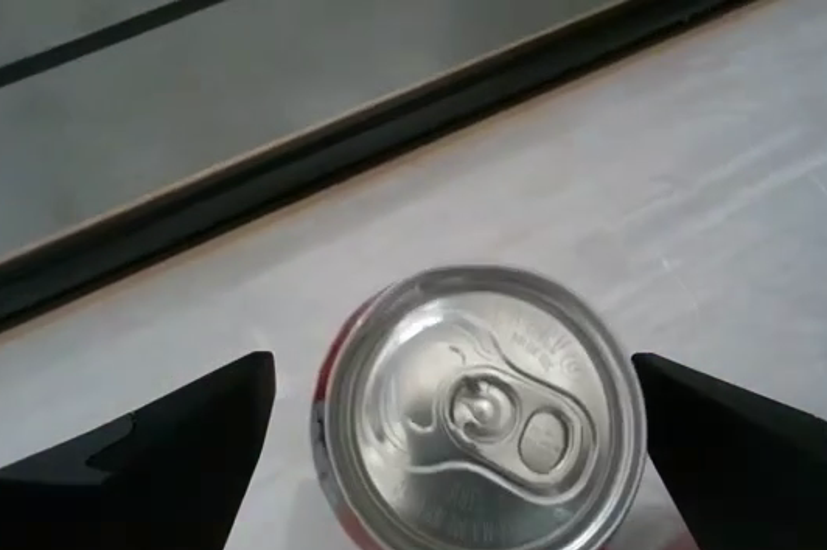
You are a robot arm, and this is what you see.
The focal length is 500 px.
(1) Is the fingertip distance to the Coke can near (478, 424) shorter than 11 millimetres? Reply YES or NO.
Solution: NO
